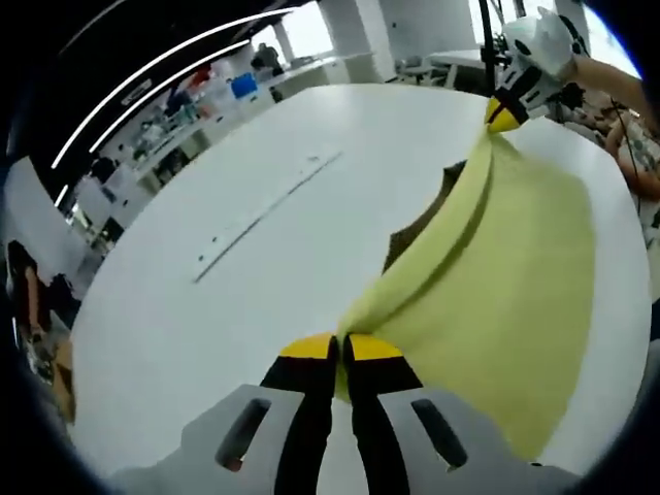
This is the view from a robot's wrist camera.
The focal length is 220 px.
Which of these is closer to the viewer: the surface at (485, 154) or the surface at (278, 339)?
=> The surface at (485, 154) and the surface at (278, 339) differ in depth, and the closer of them is the surface at (278, 339).
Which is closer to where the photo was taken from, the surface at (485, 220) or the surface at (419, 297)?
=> Between the surface at (485, 220) and the surface at (419, 297), the one closer to the camera is the surface at (419, 297).
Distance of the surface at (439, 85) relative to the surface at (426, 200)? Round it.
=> A string stretched from the surface at (426, 200) to the surface at (439, 85) would measure 253 centimeters.
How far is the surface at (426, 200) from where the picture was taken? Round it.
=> The camera depth at the surface at (426, 200) is 22 centimeters.
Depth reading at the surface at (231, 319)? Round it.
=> In this image, the depth of the surface at (231, 319) is roughly 20 centimeters.
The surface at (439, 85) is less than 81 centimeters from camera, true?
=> no
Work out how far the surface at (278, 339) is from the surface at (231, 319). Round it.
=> The direct distance between the surface at (278, 339) and the surface at (231, 319) works out to 6 centimeters.
